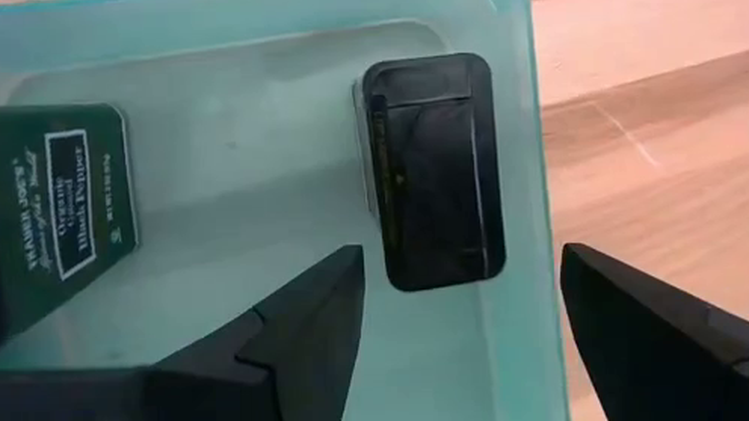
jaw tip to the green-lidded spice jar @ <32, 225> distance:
4 inches
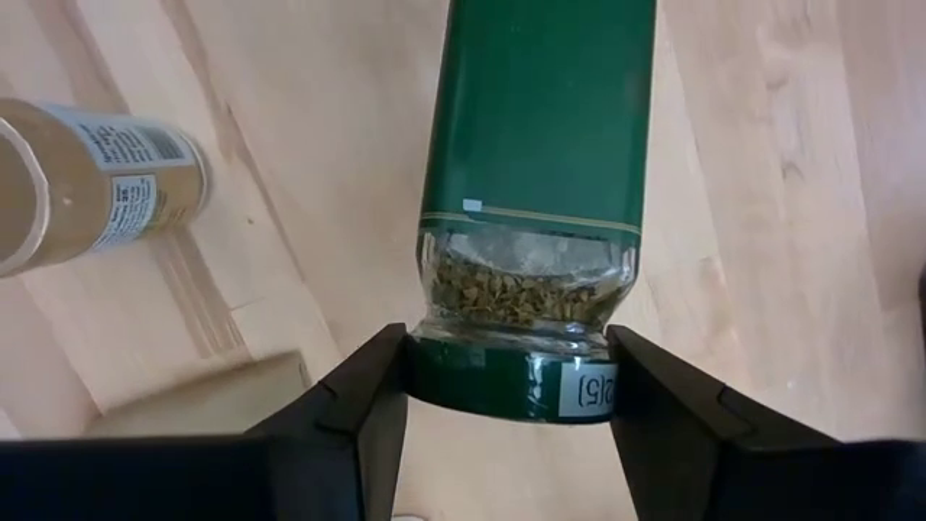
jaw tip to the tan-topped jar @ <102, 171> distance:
6 inches
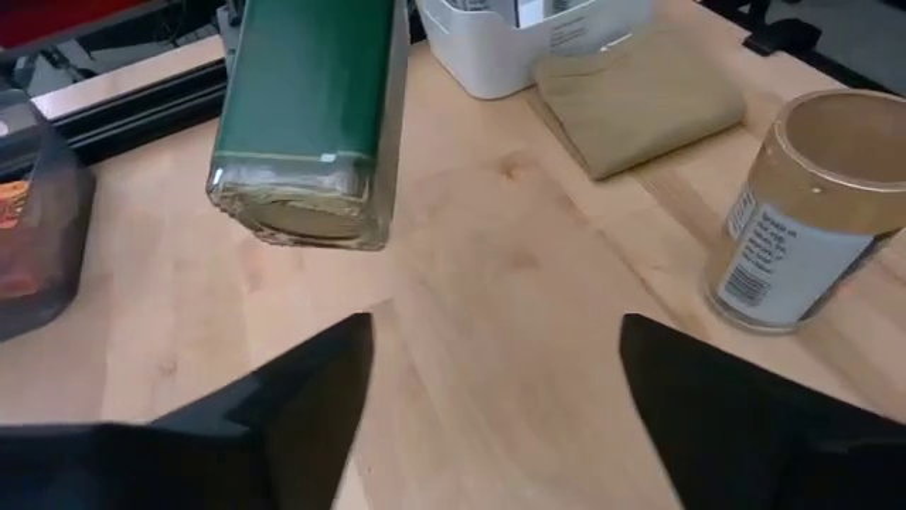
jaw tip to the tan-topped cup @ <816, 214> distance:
6 inches
